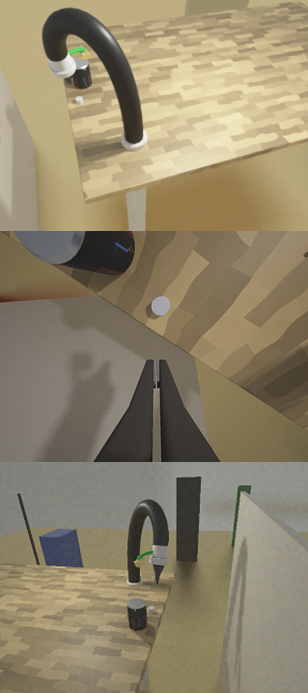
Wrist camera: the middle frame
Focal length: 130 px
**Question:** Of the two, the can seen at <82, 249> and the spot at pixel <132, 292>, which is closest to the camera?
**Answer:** can seen at <82, 249>

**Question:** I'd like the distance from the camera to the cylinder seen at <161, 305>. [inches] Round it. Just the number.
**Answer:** 7

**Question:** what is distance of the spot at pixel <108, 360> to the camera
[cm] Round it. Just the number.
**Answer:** 56

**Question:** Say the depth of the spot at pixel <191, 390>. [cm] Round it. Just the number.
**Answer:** 71

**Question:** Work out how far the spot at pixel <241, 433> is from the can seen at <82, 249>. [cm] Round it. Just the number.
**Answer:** 191

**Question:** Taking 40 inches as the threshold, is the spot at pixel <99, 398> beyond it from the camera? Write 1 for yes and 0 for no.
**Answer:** 0

